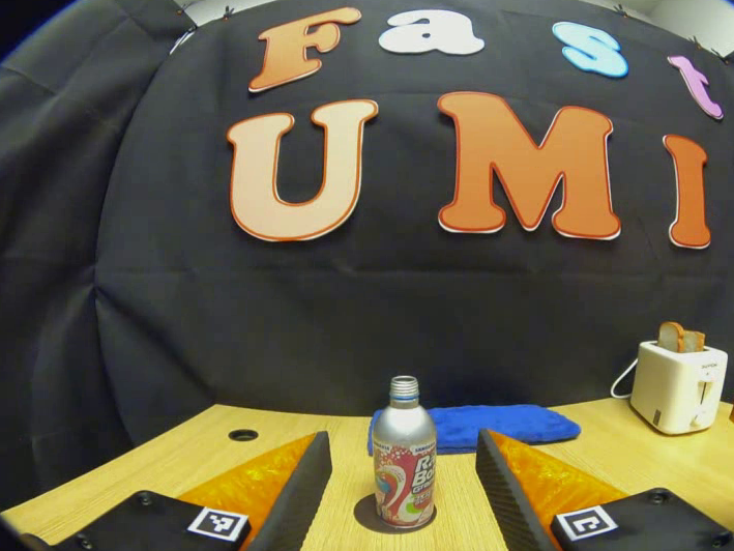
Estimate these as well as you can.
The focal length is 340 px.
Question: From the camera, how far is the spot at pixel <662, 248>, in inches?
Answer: 19.3 inches

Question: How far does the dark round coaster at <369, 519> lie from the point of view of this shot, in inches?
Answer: 10.6 inches

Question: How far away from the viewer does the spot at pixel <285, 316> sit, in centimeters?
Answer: 61.0 centimeters

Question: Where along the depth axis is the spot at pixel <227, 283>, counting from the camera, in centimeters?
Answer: 62.7 centimeters

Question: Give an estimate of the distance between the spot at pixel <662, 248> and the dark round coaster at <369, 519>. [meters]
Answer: 0.758 meters

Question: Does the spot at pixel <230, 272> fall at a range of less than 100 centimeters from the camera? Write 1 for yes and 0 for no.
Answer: 1

